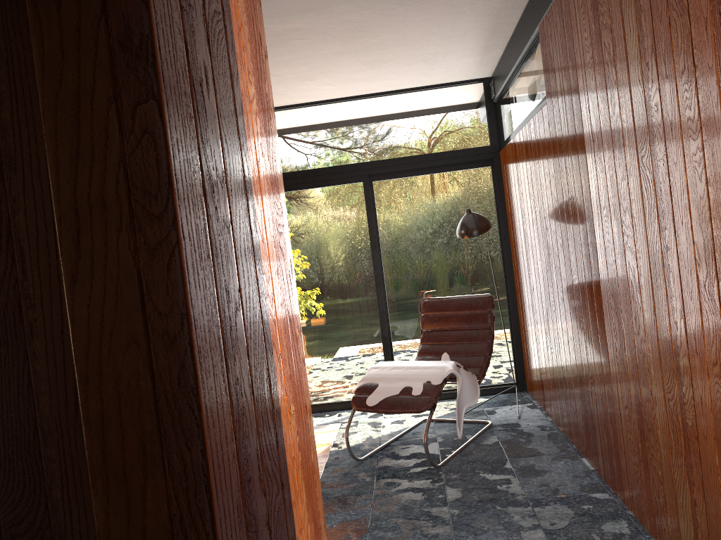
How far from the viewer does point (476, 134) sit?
5.08 m

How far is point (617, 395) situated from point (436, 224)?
2.65 metres

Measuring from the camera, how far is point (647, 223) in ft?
7.16

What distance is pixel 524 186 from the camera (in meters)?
4.22

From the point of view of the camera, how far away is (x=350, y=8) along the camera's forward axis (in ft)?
10.9

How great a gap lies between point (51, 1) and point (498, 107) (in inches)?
181

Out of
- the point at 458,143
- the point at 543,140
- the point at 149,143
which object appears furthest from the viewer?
the point at 458,143

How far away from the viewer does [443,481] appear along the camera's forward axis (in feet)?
11.0

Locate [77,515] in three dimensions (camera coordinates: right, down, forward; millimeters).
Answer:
(-633, 549, 1394)

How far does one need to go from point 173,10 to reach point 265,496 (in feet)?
2.40

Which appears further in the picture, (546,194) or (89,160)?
(546,194)

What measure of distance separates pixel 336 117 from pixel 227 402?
14.9 feet

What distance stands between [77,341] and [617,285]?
2297 mm

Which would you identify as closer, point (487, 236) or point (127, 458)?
point (127, 458)

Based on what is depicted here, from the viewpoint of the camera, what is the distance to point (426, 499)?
3.16 meters

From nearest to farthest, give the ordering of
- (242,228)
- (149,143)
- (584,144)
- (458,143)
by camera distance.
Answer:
(149,143) → (242,228) → (584,144) → (458,143)

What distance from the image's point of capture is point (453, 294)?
518cm

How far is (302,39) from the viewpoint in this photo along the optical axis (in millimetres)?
3692

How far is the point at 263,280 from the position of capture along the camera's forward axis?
116cm

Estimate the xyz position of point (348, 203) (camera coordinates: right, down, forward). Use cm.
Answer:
(-10, -55, 518)

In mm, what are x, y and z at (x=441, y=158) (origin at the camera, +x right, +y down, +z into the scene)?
(657, -909, 5085)

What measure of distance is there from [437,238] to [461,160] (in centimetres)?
66

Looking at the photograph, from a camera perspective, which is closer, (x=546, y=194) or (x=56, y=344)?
(x=56, y=344)
